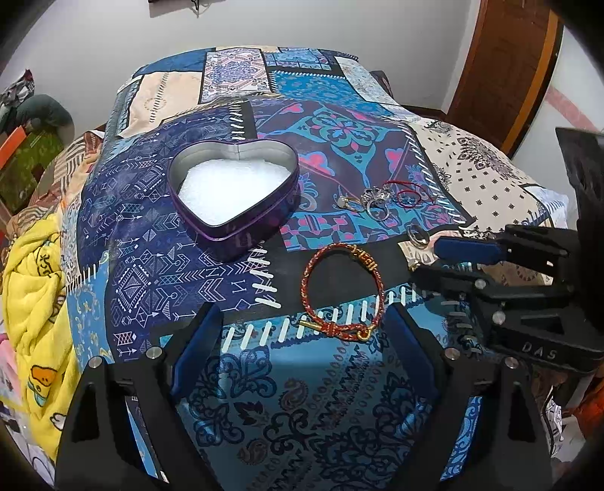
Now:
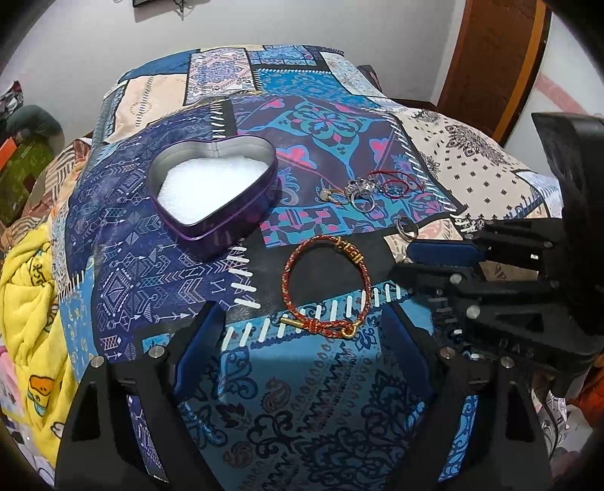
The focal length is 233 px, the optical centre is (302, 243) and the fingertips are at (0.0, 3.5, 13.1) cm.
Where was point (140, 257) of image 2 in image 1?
[158, 254]
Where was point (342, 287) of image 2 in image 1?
[357, 292]
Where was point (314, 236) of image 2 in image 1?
[331, 243]
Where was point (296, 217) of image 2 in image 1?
[315, 223]
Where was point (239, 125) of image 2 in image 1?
[259, 128]
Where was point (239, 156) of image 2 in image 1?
[260, 159]
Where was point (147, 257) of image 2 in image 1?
[165, 254]
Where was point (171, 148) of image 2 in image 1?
[192, 147]
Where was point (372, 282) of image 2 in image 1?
[385, 288]
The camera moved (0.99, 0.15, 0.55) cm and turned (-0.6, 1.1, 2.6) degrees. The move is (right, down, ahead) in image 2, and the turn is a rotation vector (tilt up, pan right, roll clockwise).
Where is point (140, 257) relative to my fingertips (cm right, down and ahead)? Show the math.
In image 1: (158, 254)
Lens distortion: too large to triangulate
Depth by eye ≈ 13.6 cm
Right of the camera ≈ -11.6 cm
Down from the camera ≈ 1.0 cm
From the fingertips = (right, down, depth) - fingertips = (-11.6, 1.0, 13.6) - (0.0, 3.5, 13.1) = (-11.6, -2.5, 0.5) cm
Would the fingertips close on that exact spot? no
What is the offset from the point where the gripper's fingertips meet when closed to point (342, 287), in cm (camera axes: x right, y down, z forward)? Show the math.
In image 1: (357, 292)
Lens distortion: too large to triangulate
Depth by eye ≈ 13.9 cm
Right of the camera = (x - centre x) · depth / focal length = (342 - 302) · 13.9 / 233 = 2.4 cm
Down from the camera = (y - centre y) · depth / focal length = (287 - 243) · 13.9 / 233 = 2.6 cm
From the fingertips = (right, down, depth) - fingertips = (2.4, 2.6, 13.9) - (0.0, 3.5, 13.1) = (2.4, -0.9, 0.8) cm
Would the fingertips close on that exact spot? maybe
